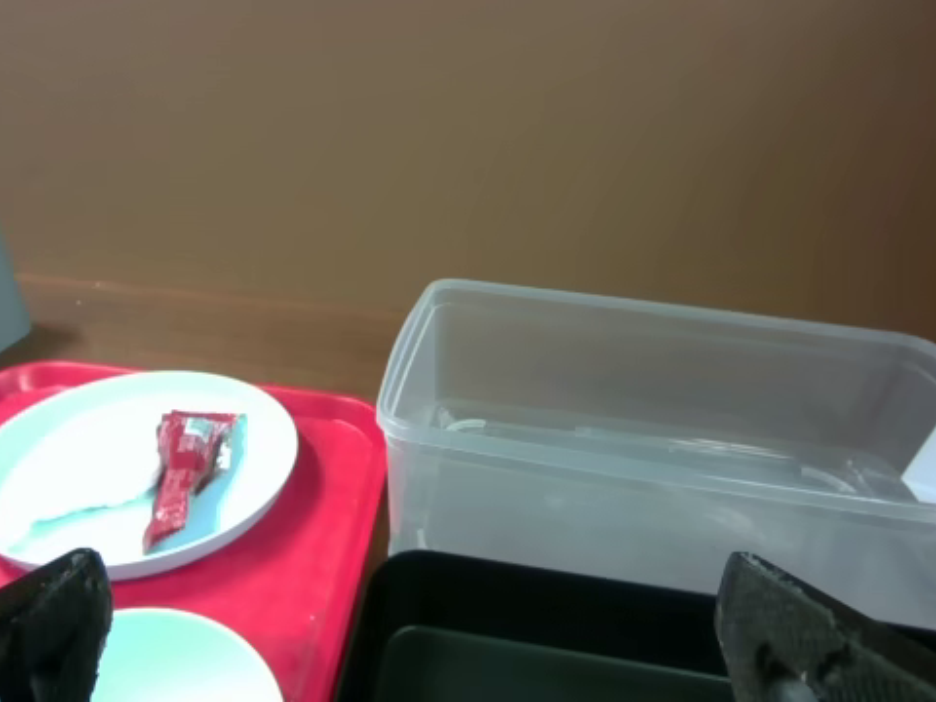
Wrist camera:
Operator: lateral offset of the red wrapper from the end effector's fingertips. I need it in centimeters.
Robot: 14.1 cm left.
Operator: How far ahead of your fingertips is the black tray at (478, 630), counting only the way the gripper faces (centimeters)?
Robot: Approx. 14.5 cm.
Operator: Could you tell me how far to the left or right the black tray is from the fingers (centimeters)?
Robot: 3.0 cm right.
